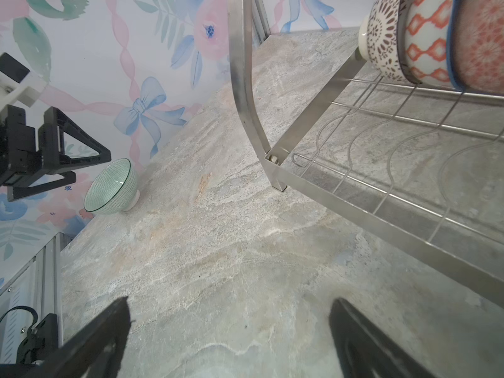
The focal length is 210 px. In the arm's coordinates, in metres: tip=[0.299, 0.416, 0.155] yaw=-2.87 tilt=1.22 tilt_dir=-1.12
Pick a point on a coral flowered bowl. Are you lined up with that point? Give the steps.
Coral flowered bowl: at (476, 32)
Going straight down, the gripper lands at: (295, 345)
Error right in the image ≈ 0.193 m
Error up in the image ≈ 0.164 m
Image right, in the arm's axes = (cos(yaw), sin(yaw)) = (cos(-2.87), sin(-2.87)) = (-0.963, -0.268)
Image up, in the arm's axes = (-sin(yaw), cos(yaw)) = (0.268, -0.963)
Move = error right · image right + error up · image up = 0.193 · (-0.963, -0.268) + 0.164 · (0.268, -0.963) = (-0.142, -0.210) m
Goal = tip + move = (0.299, 0.416) + (-0.142, -0.210) = (0.157, 0.206) m
Length of the move = √((-0.142)² + (-0.210)²) = 0.254 m
Lined up (within 0.02 m)? 0.254 ≥ 0.02, so no
